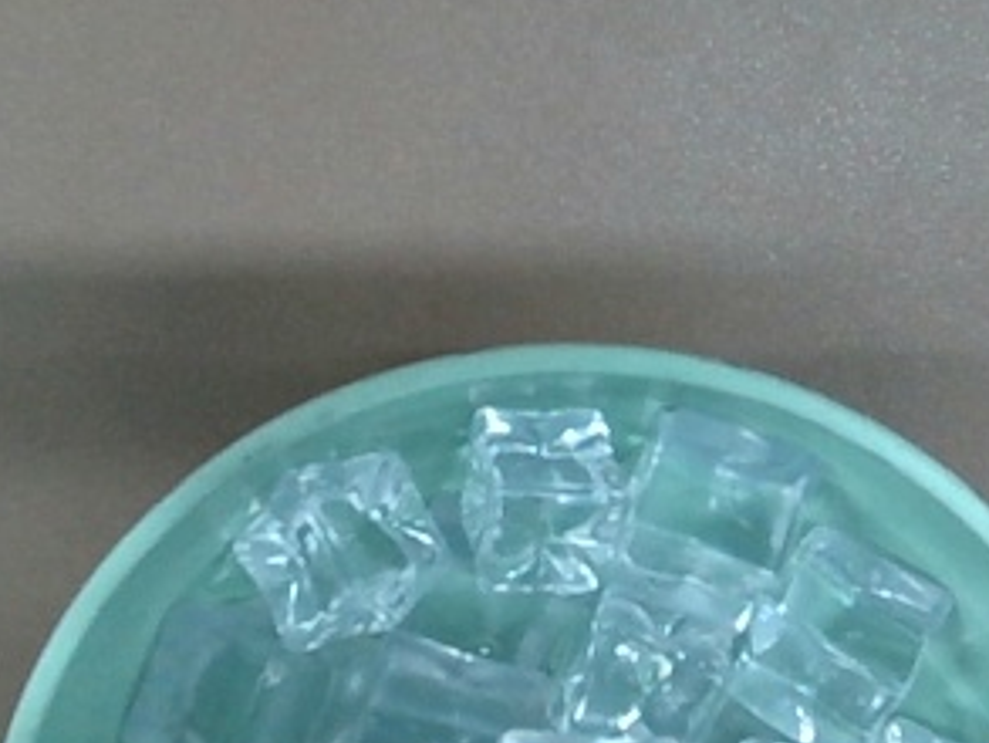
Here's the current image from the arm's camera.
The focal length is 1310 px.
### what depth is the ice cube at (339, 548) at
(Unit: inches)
It's roughly 6.4 in from the lens.

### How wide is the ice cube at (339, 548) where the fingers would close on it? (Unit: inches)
I'd put it at 0.9 in.

